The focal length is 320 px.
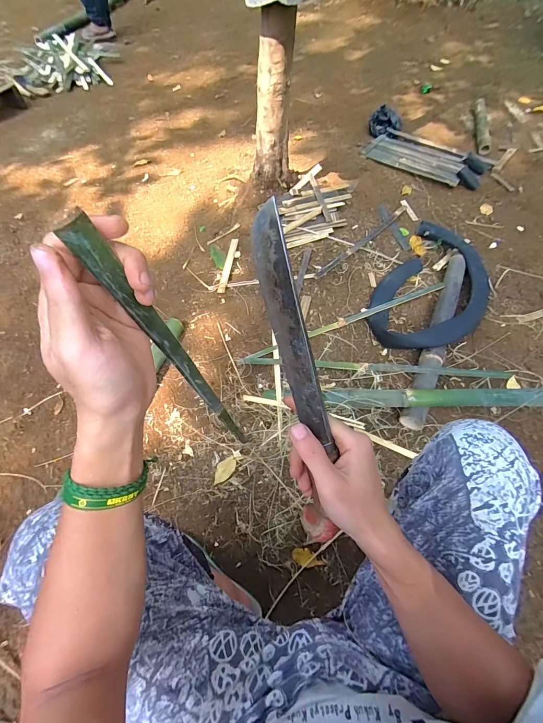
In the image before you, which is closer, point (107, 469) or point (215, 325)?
point (107, 469)

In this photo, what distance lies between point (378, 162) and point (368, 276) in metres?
0.840

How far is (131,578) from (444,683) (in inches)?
11.93

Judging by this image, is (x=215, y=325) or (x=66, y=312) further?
(x=215, y=325)

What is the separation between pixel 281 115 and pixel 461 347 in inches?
37.51

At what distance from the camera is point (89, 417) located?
21.6cm

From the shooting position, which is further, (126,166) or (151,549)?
(126,166)

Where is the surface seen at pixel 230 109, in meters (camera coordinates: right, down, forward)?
(-0.265, -1.631, 2.078)

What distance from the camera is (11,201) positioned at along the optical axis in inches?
59.03

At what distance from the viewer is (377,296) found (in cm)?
110.6

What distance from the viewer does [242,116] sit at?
2.005m

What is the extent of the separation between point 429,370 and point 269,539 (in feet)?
1.996

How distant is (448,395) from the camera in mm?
842

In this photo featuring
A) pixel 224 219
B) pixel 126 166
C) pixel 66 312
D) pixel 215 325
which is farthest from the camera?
pixel 126 166

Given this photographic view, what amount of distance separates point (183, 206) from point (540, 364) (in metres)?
1.443

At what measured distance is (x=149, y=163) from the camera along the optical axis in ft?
5.411

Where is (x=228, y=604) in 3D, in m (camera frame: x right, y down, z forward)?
(-0.057, 0.328, 0.434)

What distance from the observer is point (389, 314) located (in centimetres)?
109.7

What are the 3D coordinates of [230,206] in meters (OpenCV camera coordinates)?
(-0.164, -0.621, 1.290)

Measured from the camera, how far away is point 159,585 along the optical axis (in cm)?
37.5

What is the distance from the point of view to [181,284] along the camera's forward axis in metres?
1.145

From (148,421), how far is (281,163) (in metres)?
1.029

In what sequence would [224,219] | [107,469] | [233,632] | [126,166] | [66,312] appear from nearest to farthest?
[66,312], [107,469], [233,632], [224,219], [126,166]
